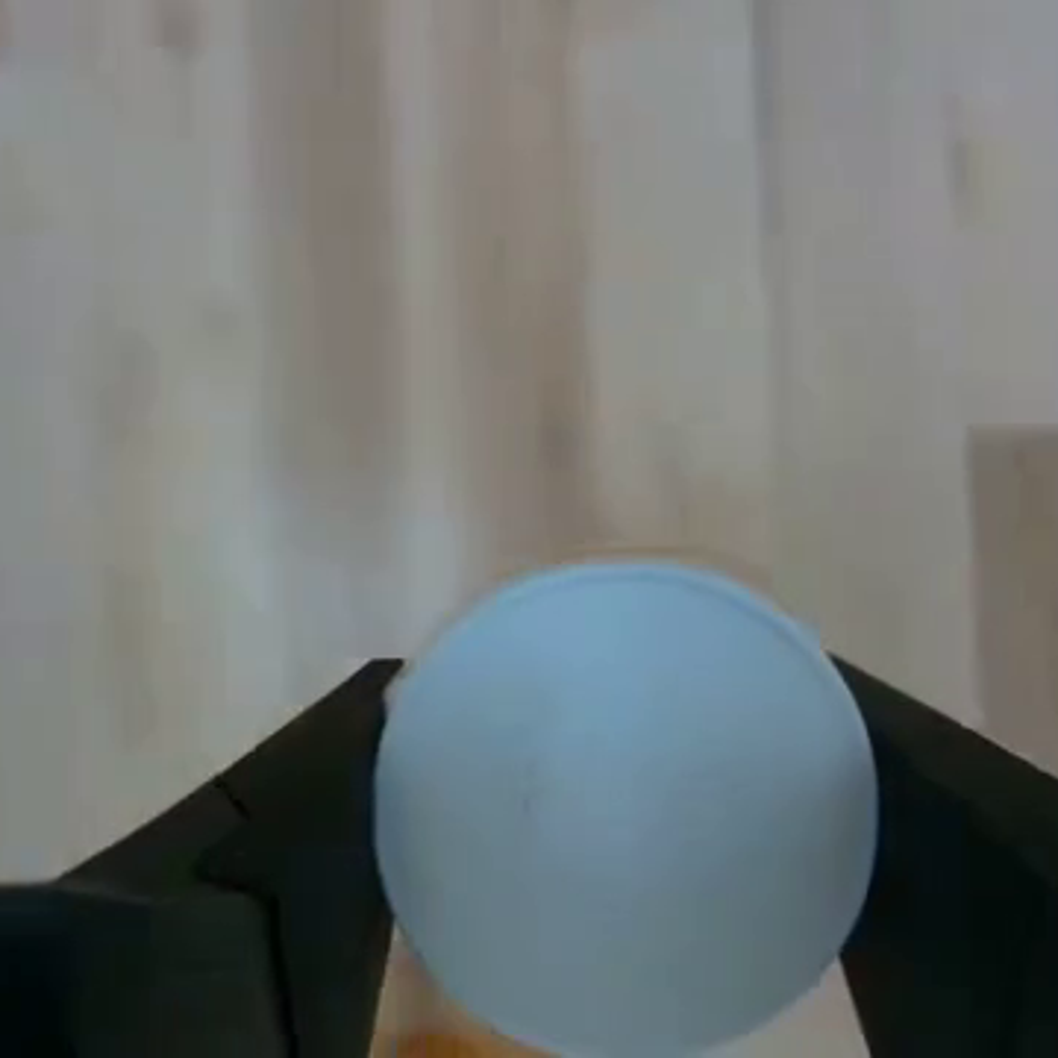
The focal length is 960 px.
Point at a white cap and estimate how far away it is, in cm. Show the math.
Position in the image: (624, 783)
Endpoints: (377, 809), (874, 809)
Span in the image = 874 - 377 = 497 px
True span ≈ 4.4 cm
Distance from the camera = focal length * true span / span in the image = 960 * 4.4 / 497 = 8.5 cm
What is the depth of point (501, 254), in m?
0.24
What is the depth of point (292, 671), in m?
0.24
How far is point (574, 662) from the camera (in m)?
0.08
